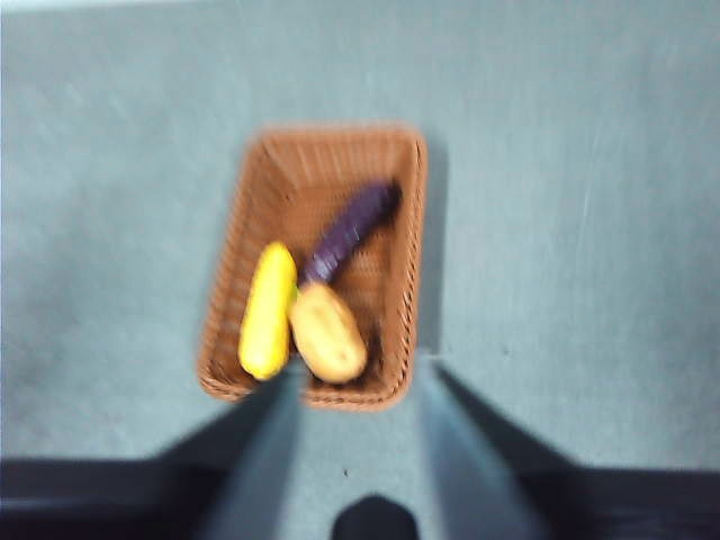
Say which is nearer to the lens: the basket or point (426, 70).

the basket

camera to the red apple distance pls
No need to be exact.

I can't spot any red apple.

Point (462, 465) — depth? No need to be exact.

95 millimetres

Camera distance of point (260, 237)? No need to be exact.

529 millimetres

